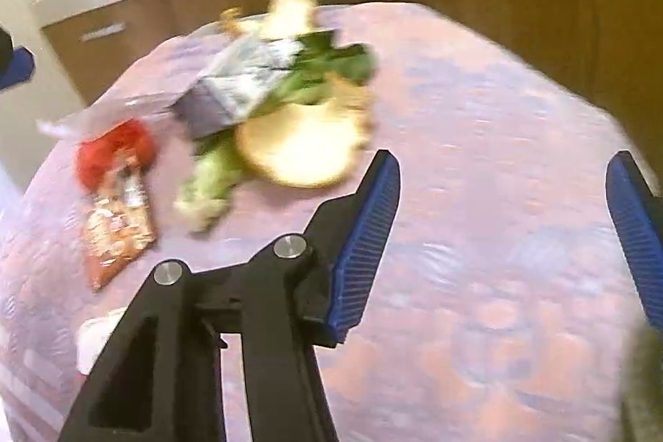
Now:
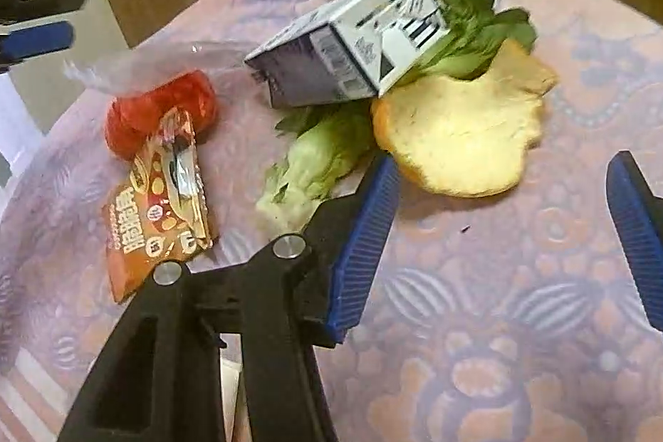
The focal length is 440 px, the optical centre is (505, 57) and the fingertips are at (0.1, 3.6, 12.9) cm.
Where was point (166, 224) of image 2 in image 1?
[124, 232]
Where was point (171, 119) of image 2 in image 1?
[121, 155]
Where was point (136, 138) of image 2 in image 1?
[97, 173]
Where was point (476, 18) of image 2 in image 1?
[321, 56]
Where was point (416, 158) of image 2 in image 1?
[270, 163]
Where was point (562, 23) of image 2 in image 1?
[399, 49]
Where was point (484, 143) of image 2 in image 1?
[322, 148]
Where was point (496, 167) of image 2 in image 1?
[327, 165]
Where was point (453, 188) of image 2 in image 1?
[296, 182]
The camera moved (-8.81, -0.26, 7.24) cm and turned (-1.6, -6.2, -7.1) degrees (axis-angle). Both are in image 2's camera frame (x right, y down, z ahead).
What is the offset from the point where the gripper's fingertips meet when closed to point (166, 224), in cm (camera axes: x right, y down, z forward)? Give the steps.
In image 1: (124, 232)
Lens distortion: too large to triangulate
Depth ≈ 17.2 cm
Right of the camera ≈ -18.4 cm
Down from the camera ≈ 9.1 cm
Offset = (right, down, depth) − fingertips = (-18.4, 9.1, 17.2) − (0.1, 3.6, 12.9) = (-18.5, 5.5, 4.3) cm
Would closing now pinch that exact spot? no
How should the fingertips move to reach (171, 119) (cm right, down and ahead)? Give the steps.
In image 1: (121, 155)
Lens distortion: too large to triangulate
Depth ≈ 19.1 cm
Right of the camera ≈ -18.7 cm
Down from the camera ≈ 3.4 cm
Offset = (right, down, depth) − fingertips = (-18.7, 3.4, 19.1) − (0.1, 3.6, 12.9) = (-18.8, -0.2, 6.2) cm
Would closing now pinch that exact spot? no
